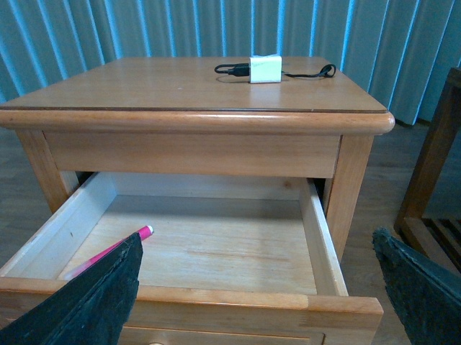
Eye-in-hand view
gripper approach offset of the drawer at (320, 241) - 0.179 m.
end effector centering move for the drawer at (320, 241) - Right by 0.098 m; down by 0.167 m.
